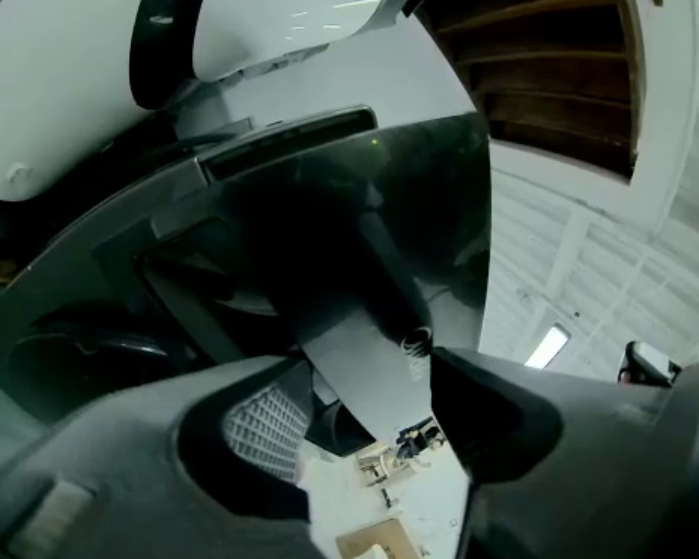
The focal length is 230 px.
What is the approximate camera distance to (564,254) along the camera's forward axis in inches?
52.78

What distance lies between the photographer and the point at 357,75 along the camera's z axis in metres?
1.117

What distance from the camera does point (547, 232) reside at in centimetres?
159.5

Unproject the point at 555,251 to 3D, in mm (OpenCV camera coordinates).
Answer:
(1892, -186, 1596)

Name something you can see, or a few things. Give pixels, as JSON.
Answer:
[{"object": "wooden staircase", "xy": [547, 9]}]

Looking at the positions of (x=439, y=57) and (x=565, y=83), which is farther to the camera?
(x=439, y=57)

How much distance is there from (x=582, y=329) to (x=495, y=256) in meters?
1.363

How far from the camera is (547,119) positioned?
926 mm

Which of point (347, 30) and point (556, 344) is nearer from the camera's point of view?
point (347, 30)

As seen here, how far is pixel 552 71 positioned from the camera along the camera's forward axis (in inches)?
24.60

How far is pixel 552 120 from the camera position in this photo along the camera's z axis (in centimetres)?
90.1

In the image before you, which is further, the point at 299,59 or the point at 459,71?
the point at 459,71

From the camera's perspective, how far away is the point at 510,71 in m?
0.861

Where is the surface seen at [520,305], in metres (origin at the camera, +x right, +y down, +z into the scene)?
(2.088, 0.401, 2.369)

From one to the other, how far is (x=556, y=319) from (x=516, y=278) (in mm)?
748

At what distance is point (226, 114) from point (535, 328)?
334.5cm

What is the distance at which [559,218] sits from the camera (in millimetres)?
1416

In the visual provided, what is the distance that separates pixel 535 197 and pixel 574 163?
25.26 inches
